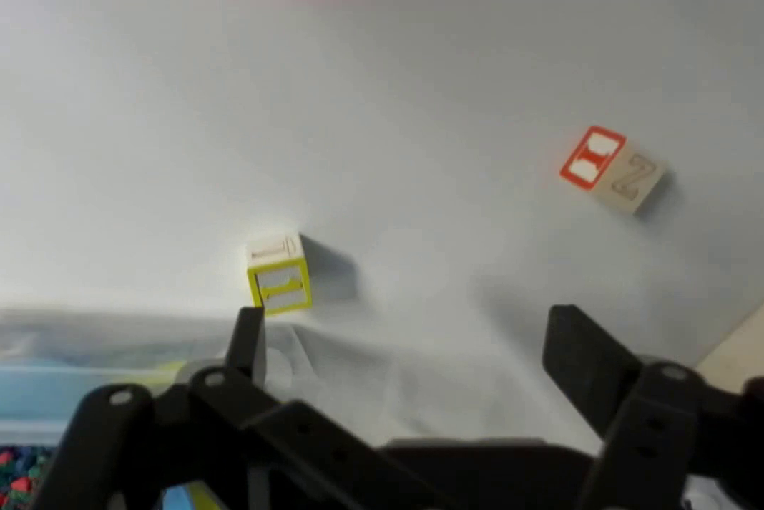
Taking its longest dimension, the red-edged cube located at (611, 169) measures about 4.5 cm.
